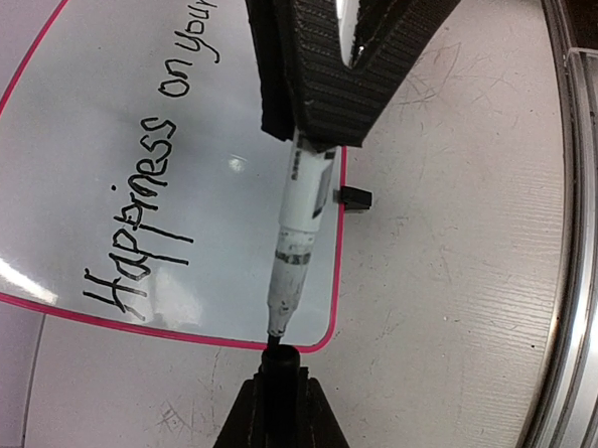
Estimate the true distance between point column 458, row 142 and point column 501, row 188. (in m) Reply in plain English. In the real scene, point column 458, row 142 and point column 501, row 188 are separated by 0.063 m, point to point.
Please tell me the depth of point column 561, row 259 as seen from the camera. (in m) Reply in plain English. Point column 561, row 259 lies at roughly 0.234 m from the camera.
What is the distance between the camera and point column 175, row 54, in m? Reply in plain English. The camera sees point column 175, row 54 at a depth of 0.249 m.
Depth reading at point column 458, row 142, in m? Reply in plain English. Measured from the camera, point column 458, row 142 is 0.304 m away.
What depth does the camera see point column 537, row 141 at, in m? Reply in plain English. Judging by eye, point column 537, row 141 is 0.270 m from the camera.
